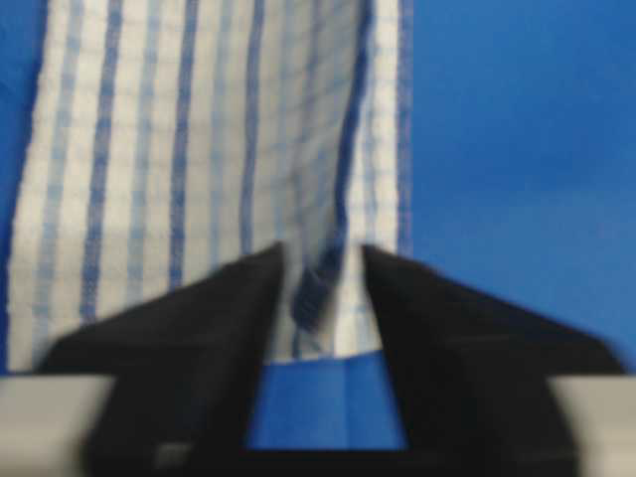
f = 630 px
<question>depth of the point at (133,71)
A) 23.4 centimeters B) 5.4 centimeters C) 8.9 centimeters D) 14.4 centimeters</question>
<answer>A)</answer>
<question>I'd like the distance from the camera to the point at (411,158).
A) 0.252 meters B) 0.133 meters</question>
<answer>A)</answer>
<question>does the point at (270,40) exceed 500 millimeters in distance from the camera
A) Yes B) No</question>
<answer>B)</answer>
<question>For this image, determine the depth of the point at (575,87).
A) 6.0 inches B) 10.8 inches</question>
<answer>B)</answer>
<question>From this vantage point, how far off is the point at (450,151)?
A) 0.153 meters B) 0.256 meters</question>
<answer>B)</answer>
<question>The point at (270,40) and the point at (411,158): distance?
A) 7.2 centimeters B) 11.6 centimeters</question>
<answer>A)</answer>
